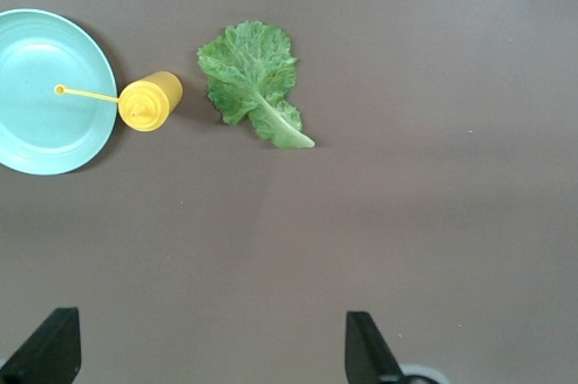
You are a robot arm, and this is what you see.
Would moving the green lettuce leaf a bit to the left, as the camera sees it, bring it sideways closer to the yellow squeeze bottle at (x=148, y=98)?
Yes.
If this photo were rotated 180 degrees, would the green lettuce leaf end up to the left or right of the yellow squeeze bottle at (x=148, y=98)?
Left.
